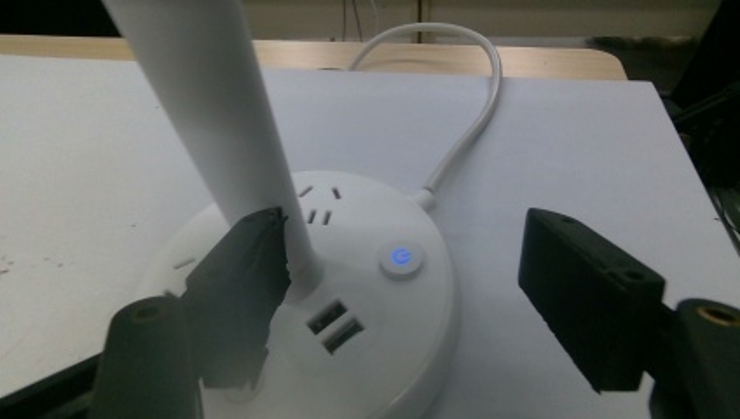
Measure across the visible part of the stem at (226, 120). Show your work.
Actual span ≈ 2.2 cm
Edges: (183, 145), (265, 98)
Apparent span = sqrt((265 - 183)^2 + (145 - 98)^2) = 95 px
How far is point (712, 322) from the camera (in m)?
0.060
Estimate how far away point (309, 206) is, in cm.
15.6
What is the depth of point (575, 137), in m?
0.219
